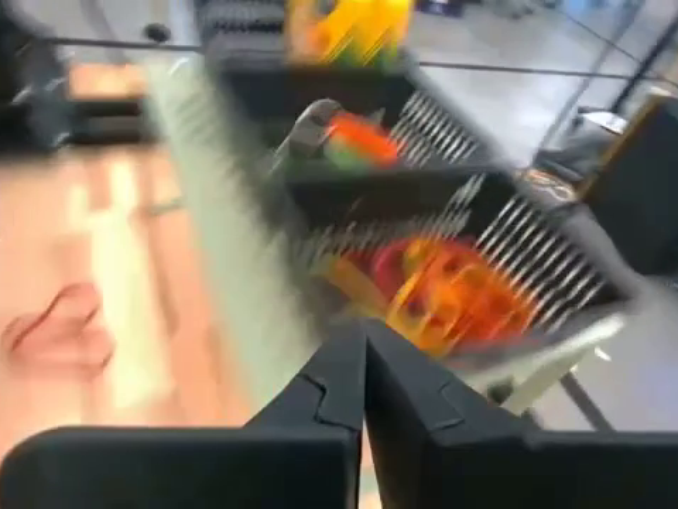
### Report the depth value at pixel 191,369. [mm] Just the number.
354

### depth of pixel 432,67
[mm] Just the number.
3207

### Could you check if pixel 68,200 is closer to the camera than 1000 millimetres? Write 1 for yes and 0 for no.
1

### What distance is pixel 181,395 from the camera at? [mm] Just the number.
338

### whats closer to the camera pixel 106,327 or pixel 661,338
pixel 106,327

